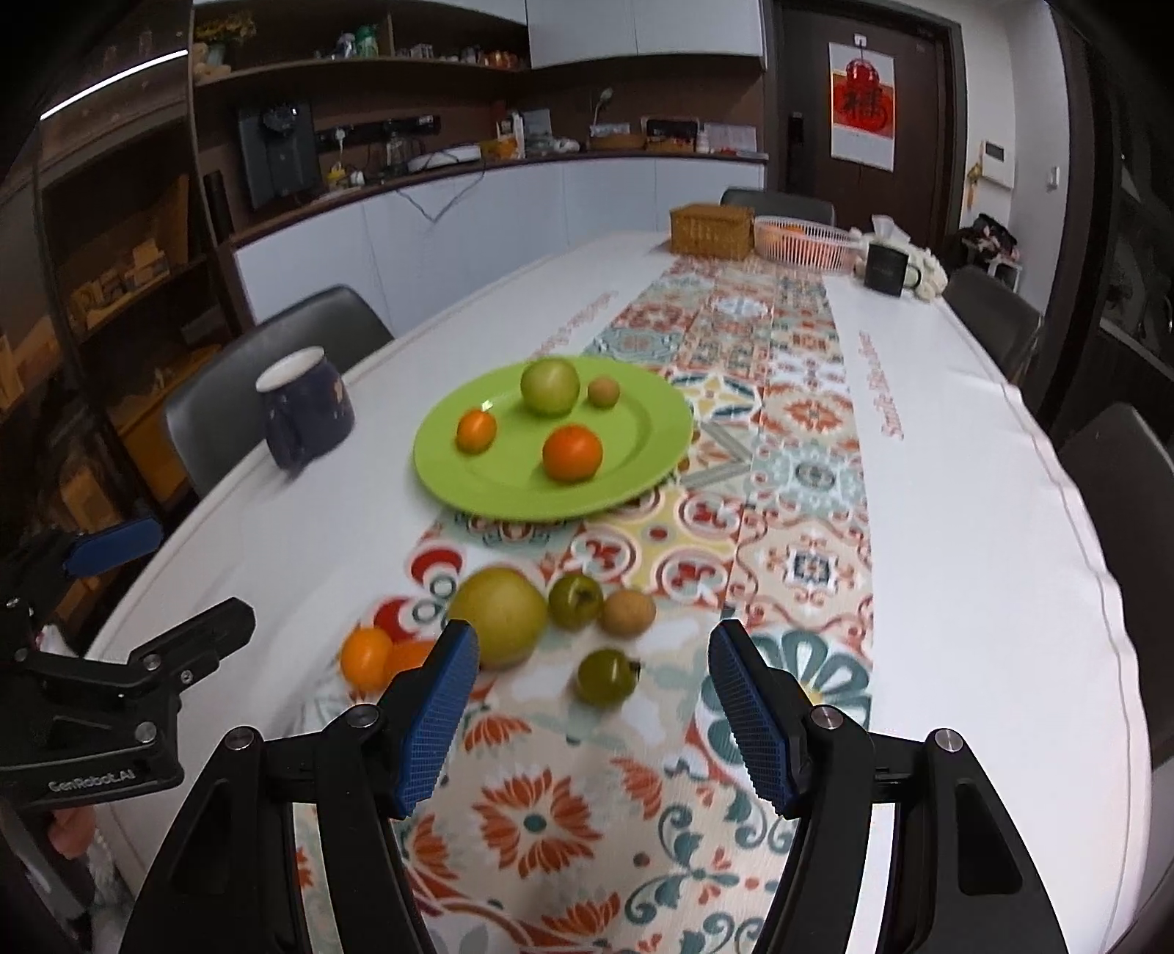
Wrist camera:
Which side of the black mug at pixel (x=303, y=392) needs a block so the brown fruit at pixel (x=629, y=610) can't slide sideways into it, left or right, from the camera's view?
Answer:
right
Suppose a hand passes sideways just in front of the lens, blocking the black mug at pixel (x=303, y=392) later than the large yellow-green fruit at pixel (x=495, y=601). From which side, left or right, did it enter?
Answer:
right
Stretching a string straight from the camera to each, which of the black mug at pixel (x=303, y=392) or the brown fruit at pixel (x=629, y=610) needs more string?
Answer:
the black mug
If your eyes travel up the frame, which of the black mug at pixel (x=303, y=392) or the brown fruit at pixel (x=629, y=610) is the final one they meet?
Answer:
the black mug
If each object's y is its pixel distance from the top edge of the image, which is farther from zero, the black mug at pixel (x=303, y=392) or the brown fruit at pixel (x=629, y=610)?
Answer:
the brown fruit
